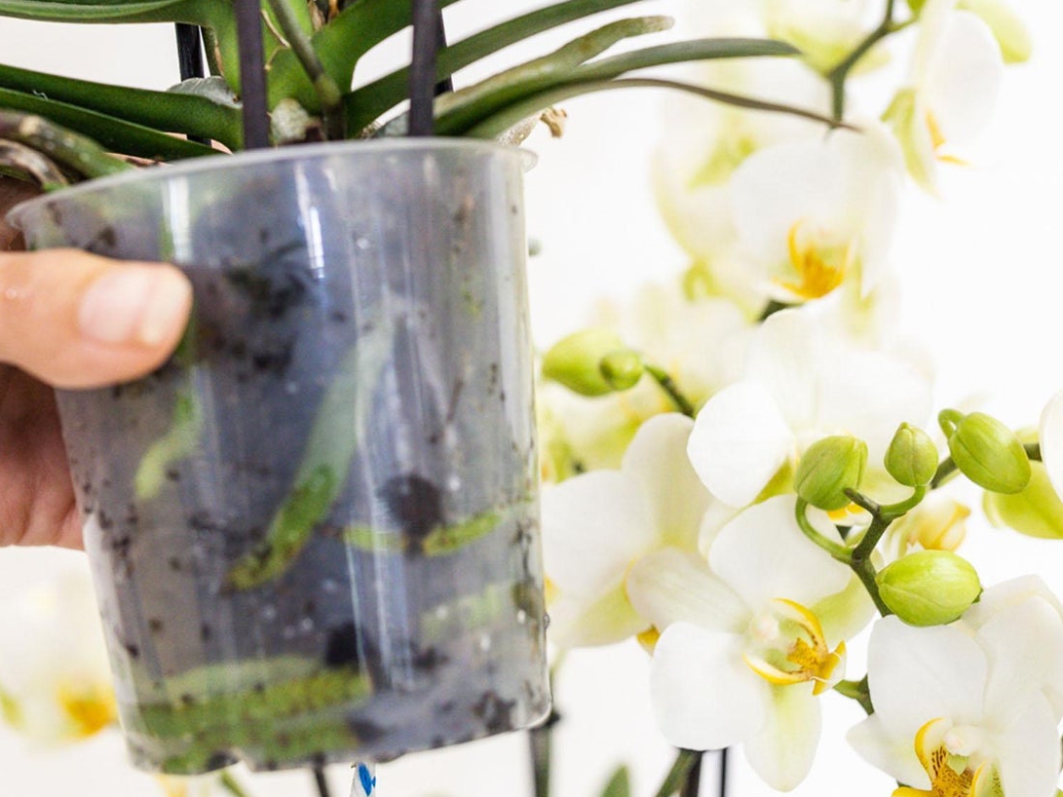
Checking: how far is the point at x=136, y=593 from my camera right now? 14.6 inches
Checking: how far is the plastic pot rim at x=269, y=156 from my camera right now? 13.7 inches
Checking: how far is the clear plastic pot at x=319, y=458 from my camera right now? 14.0 inches
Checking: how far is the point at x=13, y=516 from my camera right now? 21.5 inches
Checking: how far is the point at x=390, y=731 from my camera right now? 14.1 inches
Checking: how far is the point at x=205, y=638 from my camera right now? 14.2 inches
